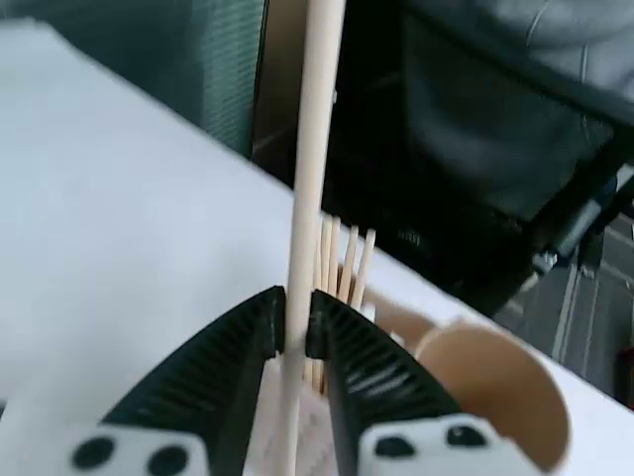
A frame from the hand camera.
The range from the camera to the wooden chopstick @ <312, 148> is eleven centimetres.
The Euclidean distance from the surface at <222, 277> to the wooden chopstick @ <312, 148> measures thirty-four centimetres.
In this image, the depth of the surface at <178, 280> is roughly forty-two centimetres.
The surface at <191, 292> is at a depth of forty-two centimetres.
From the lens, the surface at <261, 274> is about forty-four centimetres away.
